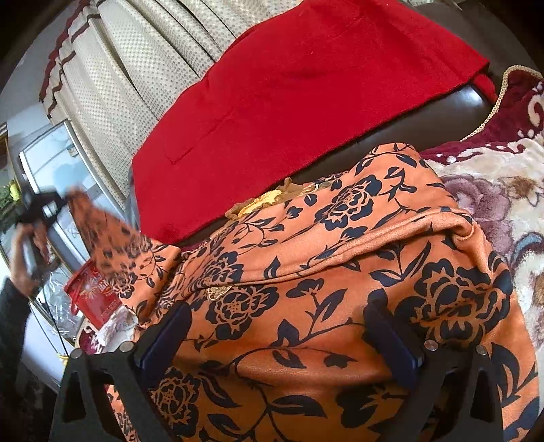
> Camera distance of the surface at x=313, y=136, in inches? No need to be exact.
15 in.
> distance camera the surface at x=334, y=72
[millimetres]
335 mm.
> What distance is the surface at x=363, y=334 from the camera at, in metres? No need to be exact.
0.09 m.
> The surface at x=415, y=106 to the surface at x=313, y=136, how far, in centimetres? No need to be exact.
22 cm.
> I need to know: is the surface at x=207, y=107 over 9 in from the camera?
Yes.
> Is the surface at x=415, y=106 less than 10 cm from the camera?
No.
